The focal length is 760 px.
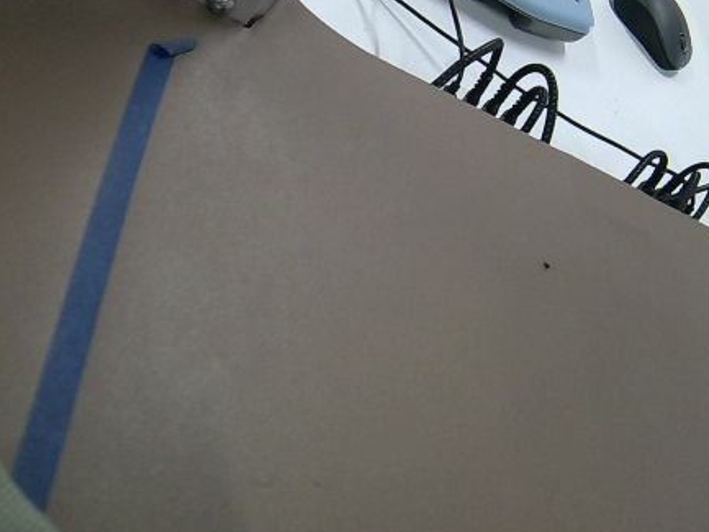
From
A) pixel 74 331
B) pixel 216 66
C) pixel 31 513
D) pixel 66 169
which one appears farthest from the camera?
pixel 216 66

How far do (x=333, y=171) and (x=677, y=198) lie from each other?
32.7 cm

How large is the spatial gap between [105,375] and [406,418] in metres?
0.101

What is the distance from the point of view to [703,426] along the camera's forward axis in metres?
0.348

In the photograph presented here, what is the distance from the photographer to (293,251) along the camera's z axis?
26.0cm

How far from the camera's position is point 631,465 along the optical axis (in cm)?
30.8

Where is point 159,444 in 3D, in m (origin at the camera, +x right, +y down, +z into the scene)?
(-0.052, 0.047, 0.205)

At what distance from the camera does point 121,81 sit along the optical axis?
252mm

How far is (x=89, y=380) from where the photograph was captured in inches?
7.93

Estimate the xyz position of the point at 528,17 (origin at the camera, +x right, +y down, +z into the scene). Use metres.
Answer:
(0.146, -0.210, 0.629)

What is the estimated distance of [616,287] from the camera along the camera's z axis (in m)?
0.361

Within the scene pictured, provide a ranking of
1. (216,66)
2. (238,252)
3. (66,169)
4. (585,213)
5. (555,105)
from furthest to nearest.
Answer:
(555,105) → (585,213) → (216,66) → (238,252) → (66,169)

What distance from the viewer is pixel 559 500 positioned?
0.277 metres

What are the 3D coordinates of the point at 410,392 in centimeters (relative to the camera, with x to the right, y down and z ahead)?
(1.9, 4.3, 26.2)

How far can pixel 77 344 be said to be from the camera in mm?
204

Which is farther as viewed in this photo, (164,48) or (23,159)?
(164,48)

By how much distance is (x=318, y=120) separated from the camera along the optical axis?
0.976 ft

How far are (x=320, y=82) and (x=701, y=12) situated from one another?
2.703ft

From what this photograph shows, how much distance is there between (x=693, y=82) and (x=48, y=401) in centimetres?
80.6

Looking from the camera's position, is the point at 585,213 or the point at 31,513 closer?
the point at 31,513

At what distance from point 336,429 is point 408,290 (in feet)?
0.218

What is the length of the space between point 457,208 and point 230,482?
0.159m

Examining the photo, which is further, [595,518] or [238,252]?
[595,518]
